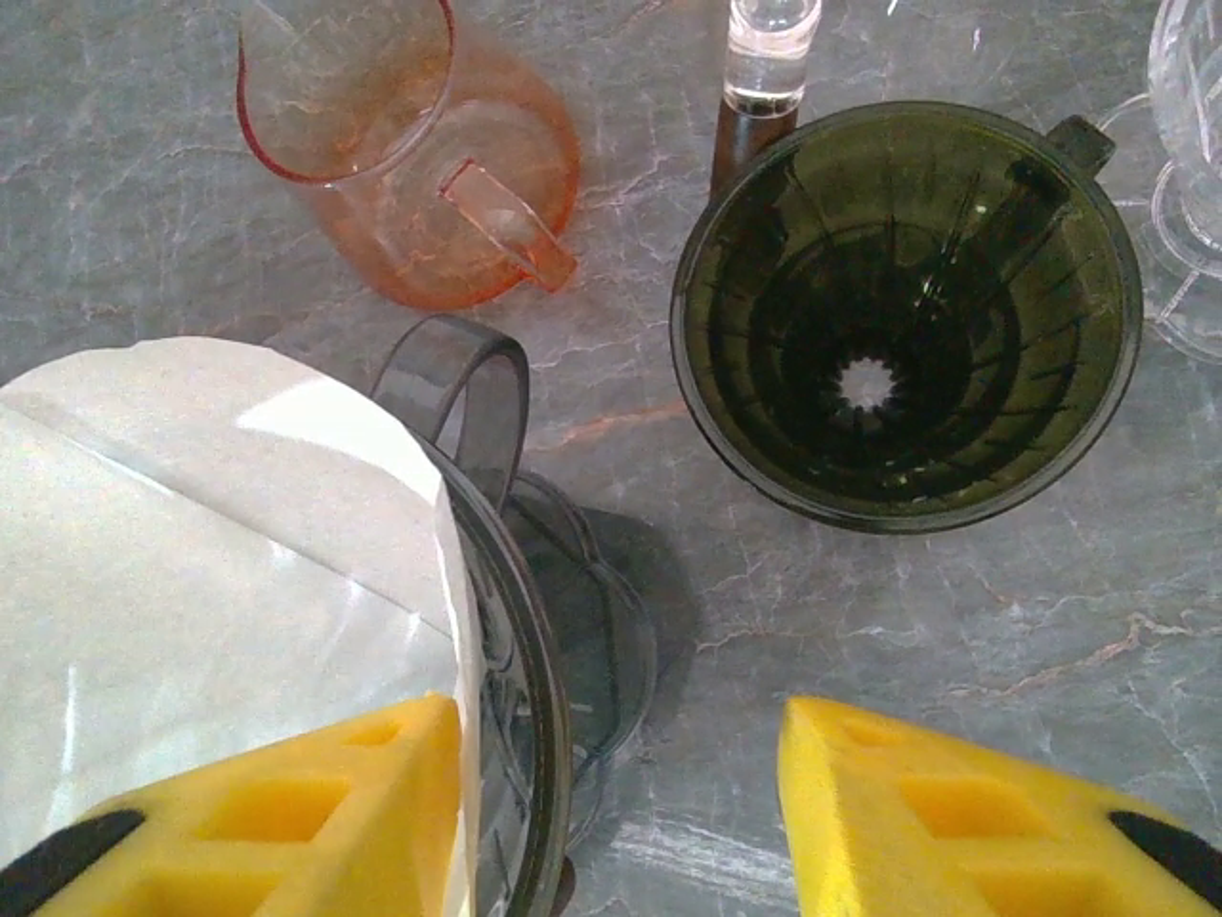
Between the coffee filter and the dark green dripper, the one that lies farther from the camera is the dark green dripper.
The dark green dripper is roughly 4.2 inches across.
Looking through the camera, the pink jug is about 8.4 inches away.
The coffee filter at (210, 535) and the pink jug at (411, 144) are 5.7 inches apart.
